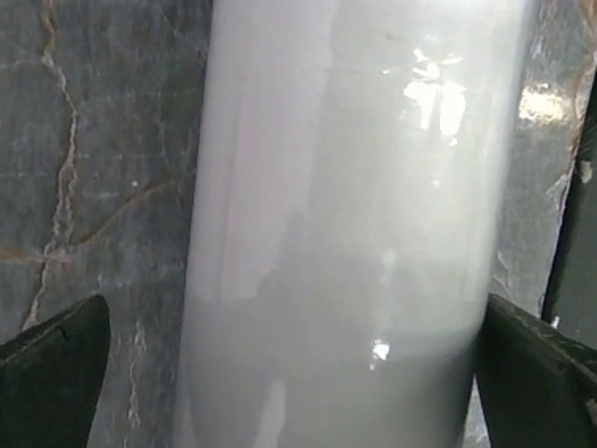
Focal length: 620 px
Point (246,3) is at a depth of 11 cm.
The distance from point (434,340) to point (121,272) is 9 cm.
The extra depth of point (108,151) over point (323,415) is 5 cm.
